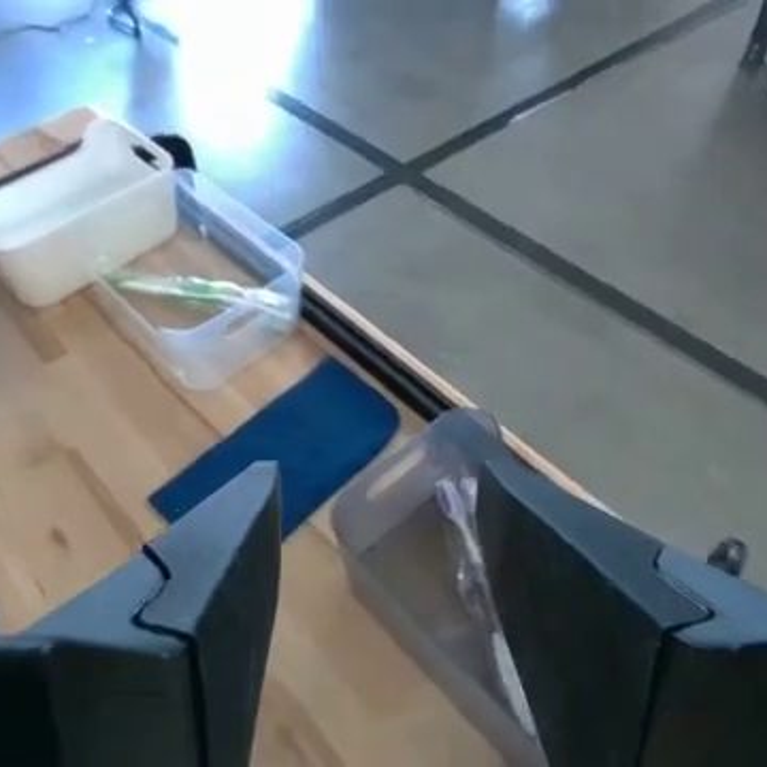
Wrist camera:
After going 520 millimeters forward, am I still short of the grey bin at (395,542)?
no

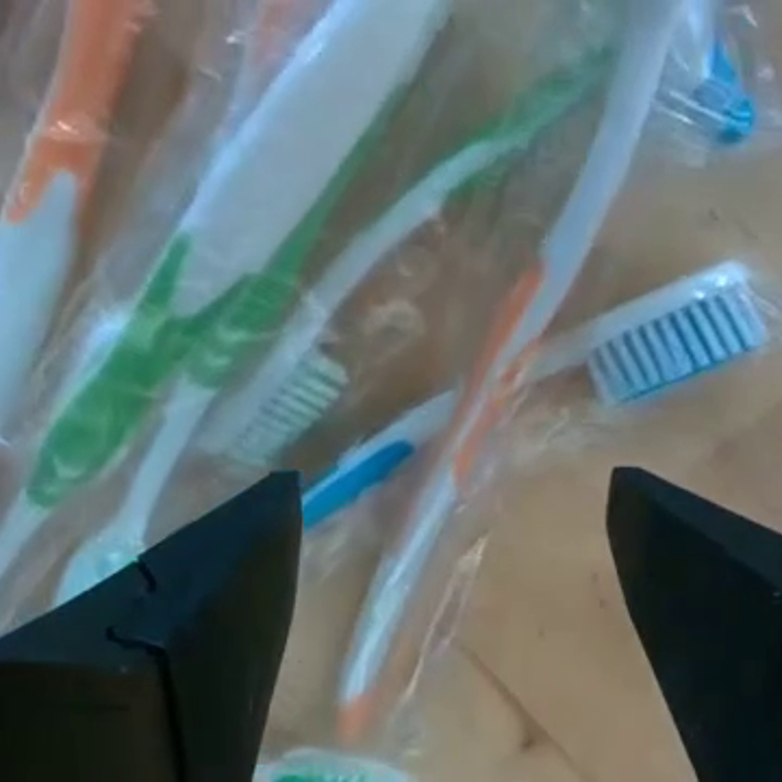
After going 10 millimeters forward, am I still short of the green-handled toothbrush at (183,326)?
yes

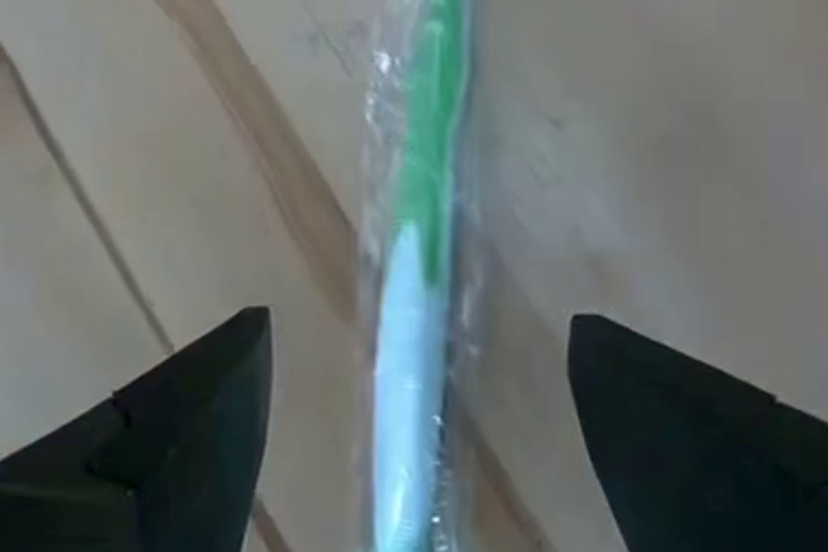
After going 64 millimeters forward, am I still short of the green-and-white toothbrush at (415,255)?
no

